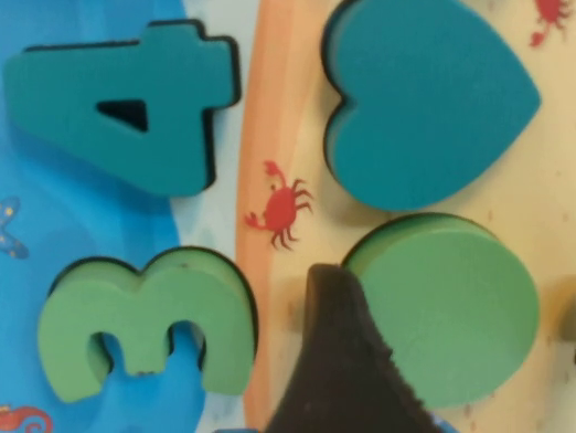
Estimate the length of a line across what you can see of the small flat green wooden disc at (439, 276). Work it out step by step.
True size ≈ 3.4 cm
Endpoints: (406, 216), (499, 384)
Apparent size = √((499 − 406)² + (384 − 216)²) = 192 px
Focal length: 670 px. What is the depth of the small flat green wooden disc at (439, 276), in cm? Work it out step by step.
Distance = focal length × true size ÷ apparent size = 670 × 3.4 ÷ 192 = 11.9 cm
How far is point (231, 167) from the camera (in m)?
0.118
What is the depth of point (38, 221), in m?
0.121
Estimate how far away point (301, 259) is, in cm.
12.1
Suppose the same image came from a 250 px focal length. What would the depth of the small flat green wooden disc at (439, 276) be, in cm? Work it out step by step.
Distance = focal length × true size ÷ apparent size = 250 × 3.4 ÷ 192 = 4.4 cm
